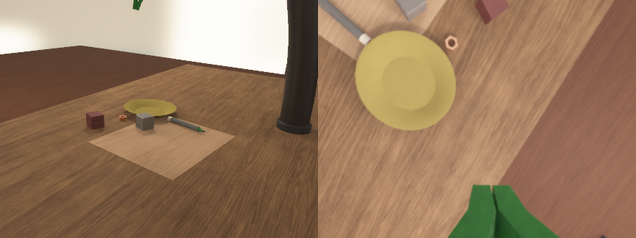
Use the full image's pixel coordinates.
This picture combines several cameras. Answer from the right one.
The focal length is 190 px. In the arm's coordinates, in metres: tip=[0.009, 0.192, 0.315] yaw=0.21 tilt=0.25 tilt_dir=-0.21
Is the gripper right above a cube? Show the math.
Cube: at (491, 4)
Going straight down, the gripper lands at: (442, 112)
Error right in the picture ≈ 0.078 m
Error up in the picture ≈ 0.167 m
Picture right, in the arm's axes = (cos(yaw), sin(yaw)) = (cos(0.21), sin(0.21)) = (0.978, 0.208)
Picture up, in the arm's axes = (-sin(yaw), cos(yaw)) = (-0.208, 0.978)
Move = error right · picture right + error up · picture up = 0.078 · (0.978, 0.208) + 0.167 · (-0.208, 0.978) = (0.042, 0.180) m
Goal = tip + move = (0.009, 0.192) + (0.042, 0.180) = (0.051, 0.372) m
Distance to move = √(0.042² + 0.180²) = 0.185 m
Lined up (within 0.02 m)? 0.185 ≥ 0.02, so no
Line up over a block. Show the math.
Block: at (409, 0)
Going straight down, the gripper lands at: (442, 112)
Error right in the picture ≈ -0.043 m
Error up in the picture ≈ 0.158 m
Picture right, in the arm's axes = (cos(yaw), sin(yaw)) = (cos(0.21), sin(0.21)) = (0.978, 0.208)
Picture up, in the arm's axes = (-sin(yaw), cos(yaw)) = (-0.208, 0.978)
Move = error right · picture right + error up · picture up = -0.043 · (0.978, 0.208) + 0.158 · (-0.208, 0.978) = (-0.075, 0.146) m
Goal = tip + move = (0.009, 0.192) + (-0.075, 0.146) = (-0.066, 0.338) m
Distance to move = √((-0.075)² + 0.146²) = 0.164 m
Already lined up (within 0.02 m)? 0.164 ≥ 0.02, so no
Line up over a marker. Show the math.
Marker: at (336, 13)
Going straight down, the gripper lands at: (442, 112)
Error right in the picture ≈ -0.143 m
Error up in the picture ≈ 0.139 m
Picture right, in the arm's axes = (cos(yaw), sin(yaw)) = (cos(0.21), sin(0.21)) = (0.978, 0.208)
Picture up, in the arm's axes = (-sin(yaw), cos(yaw)) = (-0.208, 0.978)
Move = error right · picture right + error up · picture up = -0.143 · (0.978, 0.208) + 0.139 · (-0.208, 0.978) = (-0.169, 0.106) m
Goal = tip + move = (0.009, 0.192) + (-0.169, 0.106) = (-0.160, 0.298) m
Distance to move = √((-0.169)² + 0.106²) = 0.199 m
Already lined up (within 0.02 m)? 0.199 ≥ 0.02, so no
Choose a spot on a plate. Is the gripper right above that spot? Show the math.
Plate: at (405, 80)
Going straight down, the gripper lands at: (442, 112)
Error right in the picture ≈ -0.059 m
Error up in the picture ≈ 0.053 m
Picture right, in the arm's axes = (cos(yaw), sin(yaw)) = (cos(0.21), sin(0.21)) = (0.978, 0.208)
Picture up, in the arm's axes = (-sin(yaw), cos(yaw)) = (-0.208, 0.978)
Move = error right · picture right + error up · picture up = -0.059 · (0.978, 0.208) + 0.053 · (-0.208, 0.978) = (-0.069, 0.040) m
Goal = tip + move = (0.009, 0.192) + (-0.069, 0.040) = (-0.060, 0.232) m
Distance to move = √((-0.069)² + 0.040²) = 0.080 m
Lined up (within 0.02 m)? 0.080 ≥ 0.02, so no
